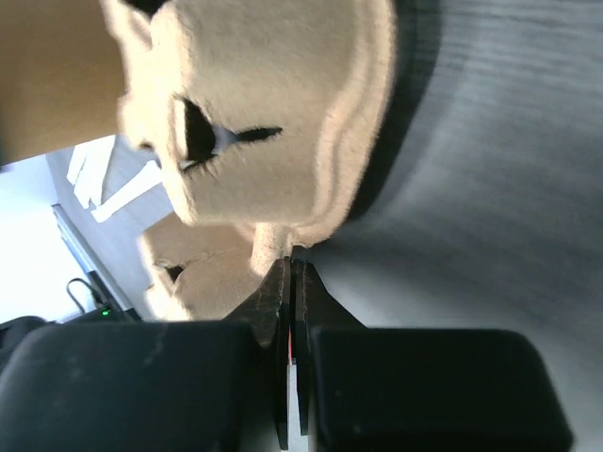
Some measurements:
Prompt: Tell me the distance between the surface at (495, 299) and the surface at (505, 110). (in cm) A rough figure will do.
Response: about 5cm

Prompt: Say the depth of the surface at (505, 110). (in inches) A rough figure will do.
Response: about 3in

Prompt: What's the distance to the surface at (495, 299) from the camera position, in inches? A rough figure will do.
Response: about 4in

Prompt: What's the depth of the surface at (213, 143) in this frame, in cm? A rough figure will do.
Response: about 10cm

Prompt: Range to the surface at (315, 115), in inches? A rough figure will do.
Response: about 4in

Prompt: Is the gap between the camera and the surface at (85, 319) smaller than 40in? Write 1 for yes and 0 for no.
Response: 1

